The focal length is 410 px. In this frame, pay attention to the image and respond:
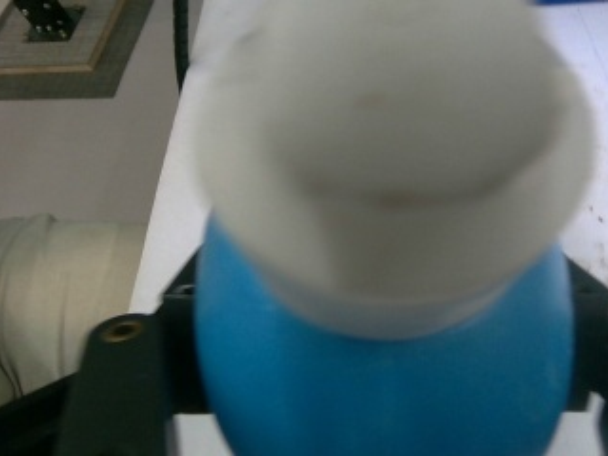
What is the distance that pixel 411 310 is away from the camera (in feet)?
0.20

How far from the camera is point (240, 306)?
0.07m

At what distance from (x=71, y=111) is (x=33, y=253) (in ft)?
3.32

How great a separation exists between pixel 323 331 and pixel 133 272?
38.4 centimetres

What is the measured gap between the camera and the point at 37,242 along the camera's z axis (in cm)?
41.6

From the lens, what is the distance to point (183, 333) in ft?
0.26

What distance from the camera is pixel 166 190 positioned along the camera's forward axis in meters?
0.27

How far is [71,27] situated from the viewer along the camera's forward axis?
4.433 feet

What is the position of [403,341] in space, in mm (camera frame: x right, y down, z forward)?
(15, 17, 62)

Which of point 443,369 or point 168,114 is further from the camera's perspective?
point 168,114

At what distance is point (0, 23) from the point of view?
1.45 m

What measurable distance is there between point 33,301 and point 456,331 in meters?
0.43

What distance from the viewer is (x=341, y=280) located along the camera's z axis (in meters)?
0.06

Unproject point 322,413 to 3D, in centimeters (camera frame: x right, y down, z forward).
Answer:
(0.3, 2.8, 6.1)

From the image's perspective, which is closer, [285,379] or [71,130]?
[285,379]

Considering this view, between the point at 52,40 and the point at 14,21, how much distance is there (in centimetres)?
20.7

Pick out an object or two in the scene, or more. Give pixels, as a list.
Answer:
- cap [394, 151]

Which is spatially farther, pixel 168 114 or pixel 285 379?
pixel 168 114
